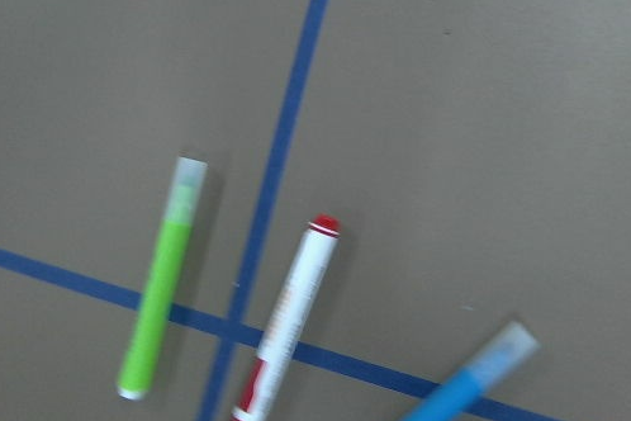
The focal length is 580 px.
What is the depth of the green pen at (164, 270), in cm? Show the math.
True span ≈ 13.1 cm
Endpoints: (130, 398), (194, 160)
Span in pixels = √((194 − 130)² + (398 − 160)²) = 246 px
Distance from the camera = focal length × true span / span in pixels = 580 × 13.1 / 246 = 30.9 cm
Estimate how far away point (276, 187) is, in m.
0.324
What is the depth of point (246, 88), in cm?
33.2
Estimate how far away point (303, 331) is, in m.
0.315
